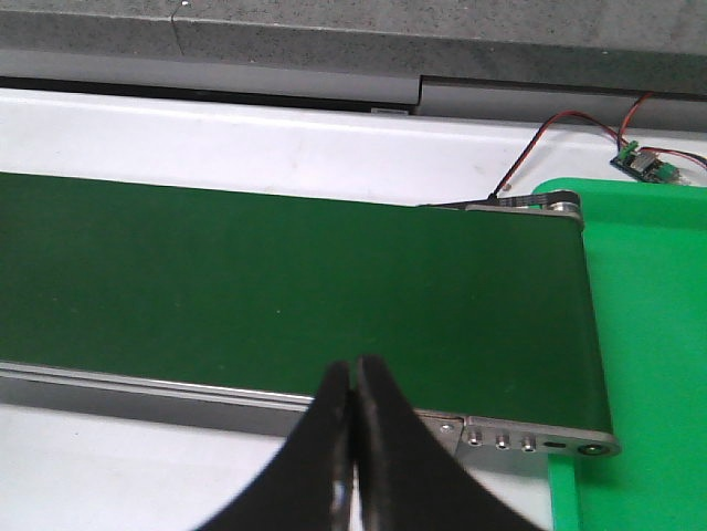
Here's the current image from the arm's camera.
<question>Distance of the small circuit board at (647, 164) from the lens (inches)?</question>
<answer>19.1 inches</answer>
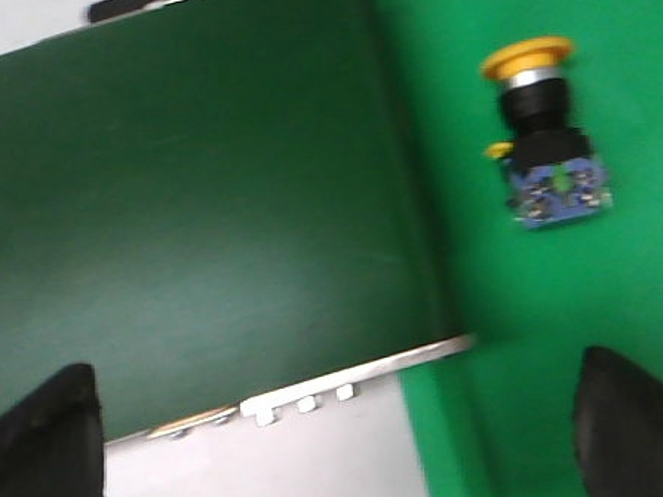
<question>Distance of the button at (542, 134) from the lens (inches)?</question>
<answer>11.7 inches</answer>
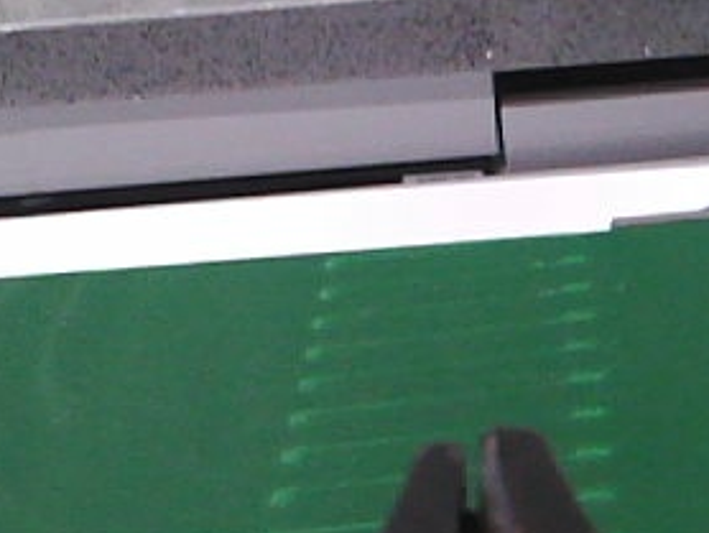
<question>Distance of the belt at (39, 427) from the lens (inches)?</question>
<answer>13.4 inches</answer>
